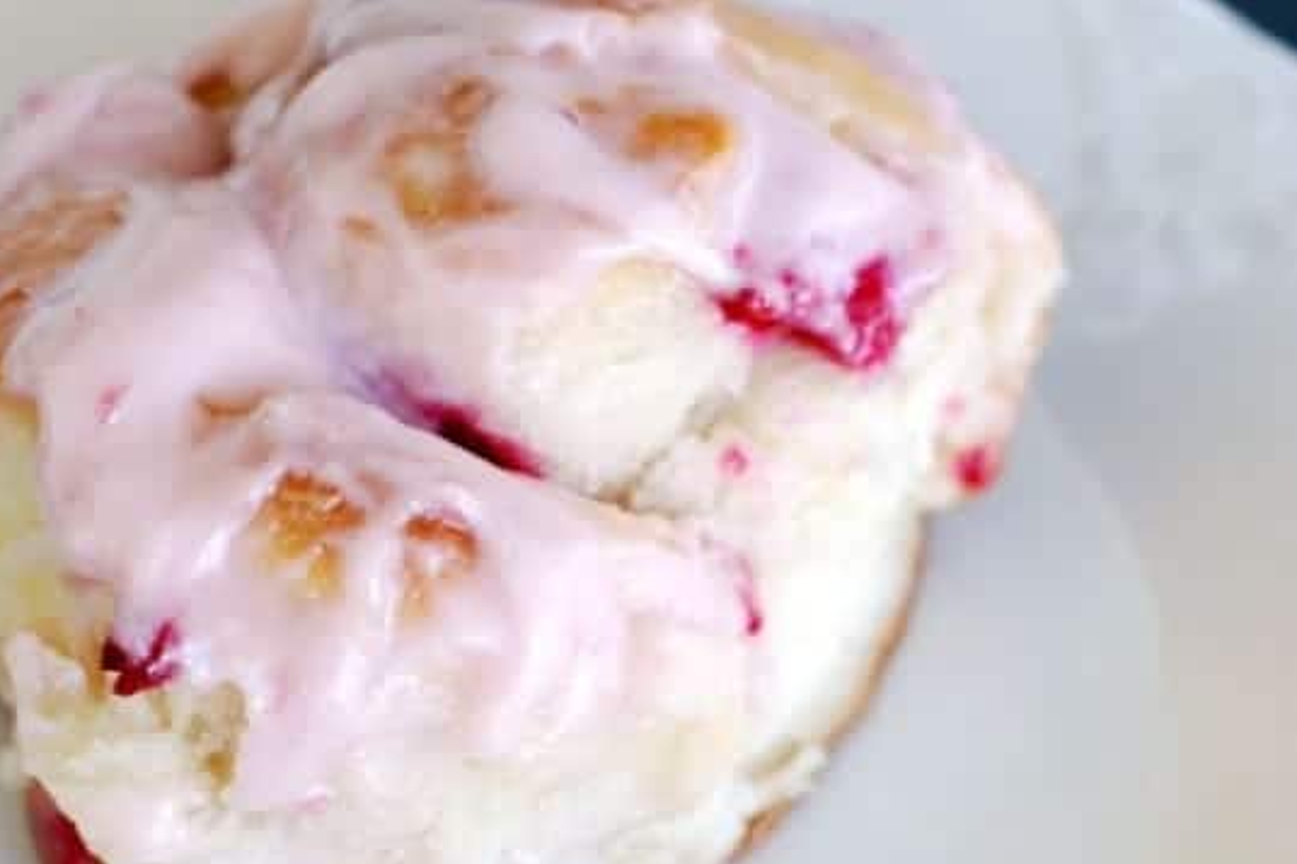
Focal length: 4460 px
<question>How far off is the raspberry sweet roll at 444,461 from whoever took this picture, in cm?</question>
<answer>34 cm</answer>
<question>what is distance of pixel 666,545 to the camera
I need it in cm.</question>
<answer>34 cm</answer>
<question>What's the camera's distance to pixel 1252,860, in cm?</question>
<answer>35 cm</answer>
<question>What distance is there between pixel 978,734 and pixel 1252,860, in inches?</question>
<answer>1 in</answer>
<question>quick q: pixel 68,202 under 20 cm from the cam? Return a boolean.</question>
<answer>false</answer>
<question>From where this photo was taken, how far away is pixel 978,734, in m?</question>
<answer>0.37 m</answer>
